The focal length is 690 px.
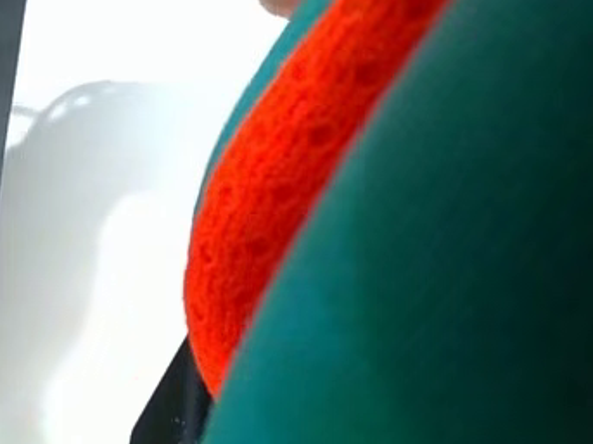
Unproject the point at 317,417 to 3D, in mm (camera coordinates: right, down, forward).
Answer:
(2, 17, 61)

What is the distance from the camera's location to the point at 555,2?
0.170 ft

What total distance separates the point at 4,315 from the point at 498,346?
0.924 feet

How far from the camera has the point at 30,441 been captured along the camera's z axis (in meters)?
0.258

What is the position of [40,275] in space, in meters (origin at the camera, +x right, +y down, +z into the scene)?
(-0.118, 0.025, 0.306)

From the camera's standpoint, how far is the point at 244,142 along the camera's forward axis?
0.200ft

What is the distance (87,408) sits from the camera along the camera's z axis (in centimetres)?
26.5

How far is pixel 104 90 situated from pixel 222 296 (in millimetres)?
339

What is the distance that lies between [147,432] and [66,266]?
0.829 feet

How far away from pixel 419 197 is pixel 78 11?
0.416 meters

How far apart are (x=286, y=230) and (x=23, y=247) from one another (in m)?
0.287

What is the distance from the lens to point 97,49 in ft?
1.308

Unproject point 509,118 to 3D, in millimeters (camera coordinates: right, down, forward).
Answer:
(16, -8, 54)

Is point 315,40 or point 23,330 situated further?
point 23,330

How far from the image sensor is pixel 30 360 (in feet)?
0.923

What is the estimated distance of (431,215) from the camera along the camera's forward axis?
5.6 centimetres

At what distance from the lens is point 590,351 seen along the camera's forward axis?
6.0cm

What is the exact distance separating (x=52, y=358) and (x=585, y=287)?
26.2 cm

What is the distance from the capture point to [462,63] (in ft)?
0.176

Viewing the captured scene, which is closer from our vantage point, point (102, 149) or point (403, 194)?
point (403, 194)

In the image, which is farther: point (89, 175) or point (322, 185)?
point (89, 175)
